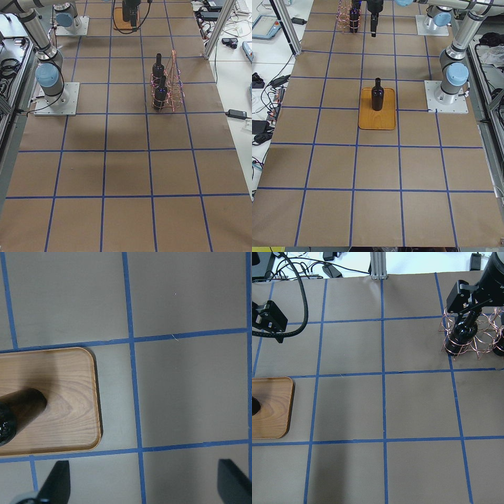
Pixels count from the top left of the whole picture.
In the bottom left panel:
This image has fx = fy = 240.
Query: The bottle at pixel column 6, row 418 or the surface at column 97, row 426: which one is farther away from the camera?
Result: the surface at column 97, row 426
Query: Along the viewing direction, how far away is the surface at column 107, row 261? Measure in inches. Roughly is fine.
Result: approximately 19 inches
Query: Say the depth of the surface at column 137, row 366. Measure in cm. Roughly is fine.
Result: approximately 51 centimetres
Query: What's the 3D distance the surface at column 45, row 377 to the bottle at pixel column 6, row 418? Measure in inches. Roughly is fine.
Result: approximately 6 inches
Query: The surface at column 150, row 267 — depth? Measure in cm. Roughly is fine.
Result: approximately 48 centimetres
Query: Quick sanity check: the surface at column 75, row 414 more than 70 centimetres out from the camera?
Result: no
